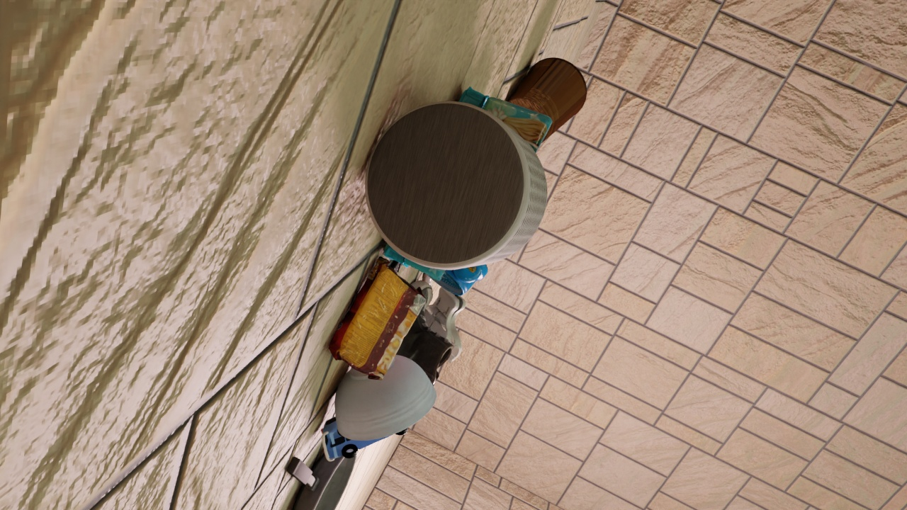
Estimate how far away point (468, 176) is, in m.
0.734
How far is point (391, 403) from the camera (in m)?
0.888
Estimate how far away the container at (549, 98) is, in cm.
126.7
